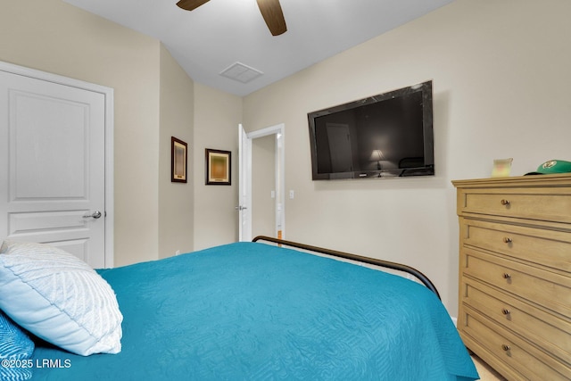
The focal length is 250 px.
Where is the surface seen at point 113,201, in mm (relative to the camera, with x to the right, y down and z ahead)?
(-1652, 103, 2373)

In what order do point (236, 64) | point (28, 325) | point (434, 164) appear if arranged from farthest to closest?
point (236, 64) → point (434, 164) → point (28, 325)

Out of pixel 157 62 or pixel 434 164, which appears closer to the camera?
pixel 434 164

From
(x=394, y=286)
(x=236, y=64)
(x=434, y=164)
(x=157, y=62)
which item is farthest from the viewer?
(x=236, y=64)

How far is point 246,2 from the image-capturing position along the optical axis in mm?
2049

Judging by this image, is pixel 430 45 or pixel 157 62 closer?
pixel 430 45

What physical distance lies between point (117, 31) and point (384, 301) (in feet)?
10.4

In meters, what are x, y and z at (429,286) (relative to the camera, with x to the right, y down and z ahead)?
(0.75, 0.50, 1.28)

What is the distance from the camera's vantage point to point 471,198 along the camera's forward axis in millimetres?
1697

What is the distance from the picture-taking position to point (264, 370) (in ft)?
2.03

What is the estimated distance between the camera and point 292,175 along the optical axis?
338 centimetres

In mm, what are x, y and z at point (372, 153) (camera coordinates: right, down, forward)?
(878, -378, 2490)

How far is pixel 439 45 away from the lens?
2164mm

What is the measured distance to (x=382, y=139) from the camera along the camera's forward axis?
7.87 ft

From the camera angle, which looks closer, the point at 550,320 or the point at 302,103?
the point at 550,320

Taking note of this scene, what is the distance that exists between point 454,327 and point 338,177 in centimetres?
186

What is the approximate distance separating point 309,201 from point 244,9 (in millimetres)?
2106

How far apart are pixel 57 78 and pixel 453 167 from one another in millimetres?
3439

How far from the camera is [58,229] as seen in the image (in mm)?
2119

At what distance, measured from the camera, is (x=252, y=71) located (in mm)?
3279

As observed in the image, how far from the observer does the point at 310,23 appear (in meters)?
2.35

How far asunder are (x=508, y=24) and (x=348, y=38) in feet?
4.27

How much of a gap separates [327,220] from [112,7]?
2.94 meters
